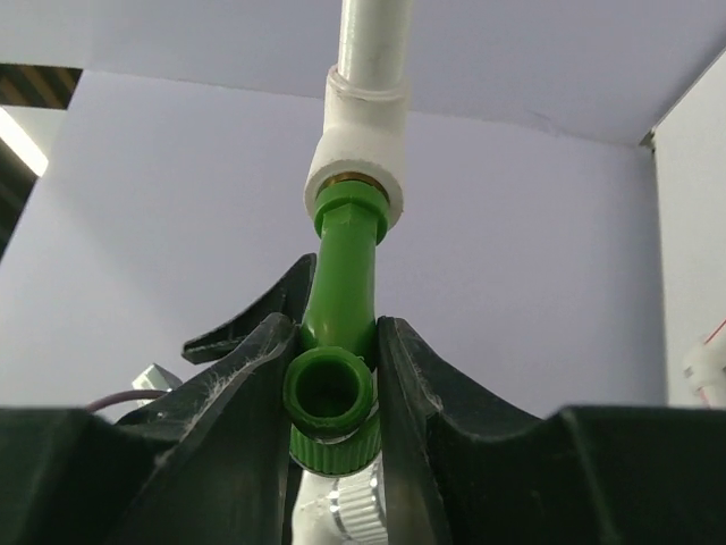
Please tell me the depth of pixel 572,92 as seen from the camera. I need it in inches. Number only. 28.3
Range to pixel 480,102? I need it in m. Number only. 0.771
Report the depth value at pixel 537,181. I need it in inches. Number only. 30.5
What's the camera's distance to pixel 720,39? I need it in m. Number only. 0.603
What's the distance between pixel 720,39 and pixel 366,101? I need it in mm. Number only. 645
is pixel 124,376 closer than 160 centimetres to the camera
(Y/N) Y
